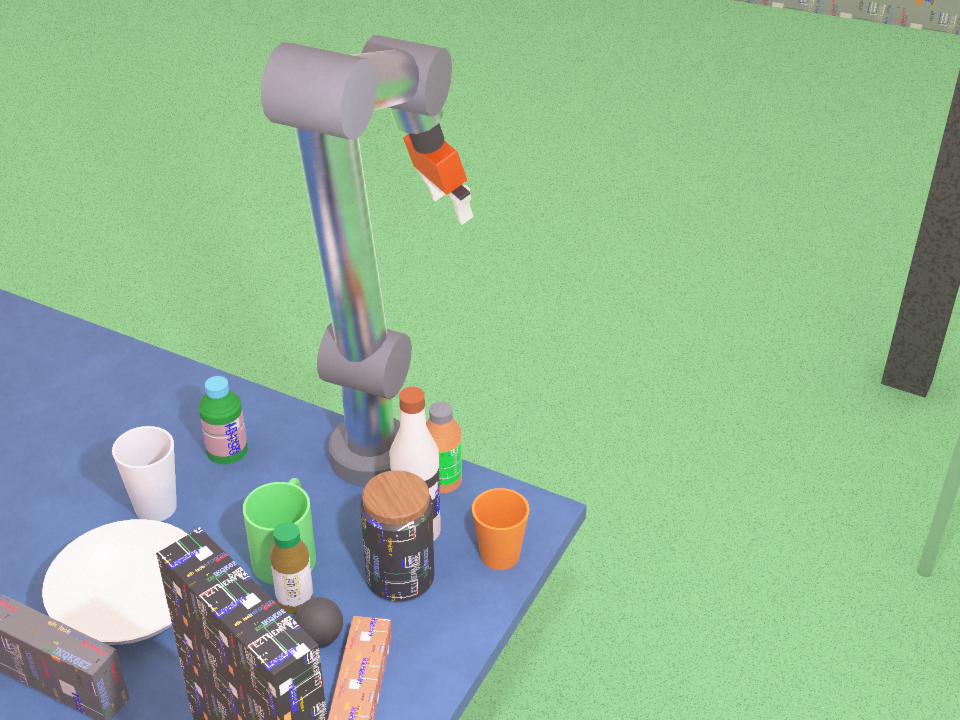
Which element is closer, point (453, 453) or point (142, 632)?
point (142, 632)

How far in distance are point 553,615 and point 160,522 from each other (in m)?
1.089

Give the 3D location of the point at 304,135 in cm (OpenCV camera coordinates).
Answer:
(-18.6, -23.8, 146.5)

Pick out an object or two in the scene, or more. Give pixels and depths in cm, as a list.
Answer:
- bottle [222, 422]: 182.1 cm
- bowl [112, 582]: 170.6 cm

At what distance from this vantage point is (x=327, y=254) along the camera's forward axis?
159.2 cm

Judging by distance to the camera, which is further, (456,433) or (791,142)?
(791,142)

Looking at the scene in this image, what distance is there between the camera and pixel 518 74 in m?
4.232

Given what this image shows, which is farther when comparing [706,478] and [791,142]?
[791,142]

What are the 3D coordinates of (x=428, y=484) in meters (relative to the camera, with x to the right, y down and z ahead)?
(-0.063, 0.152, 1.693)

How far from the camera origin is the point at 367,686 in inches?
61.02

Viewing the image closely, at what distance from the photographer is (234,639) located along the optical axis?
1304 millimetres

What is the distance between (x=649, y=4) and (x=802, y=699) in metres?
2.768

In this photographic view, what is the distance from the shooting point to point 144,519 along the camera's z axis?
1729mm

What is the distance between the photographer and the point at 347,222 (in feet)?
5.087

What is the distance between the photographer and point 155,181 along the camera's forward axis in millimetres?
3773

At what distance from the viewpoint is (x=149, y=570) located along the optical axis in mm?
1719

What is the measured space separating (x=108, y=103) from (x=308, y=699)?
3.117m

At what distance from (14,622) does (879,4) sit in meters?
3.717
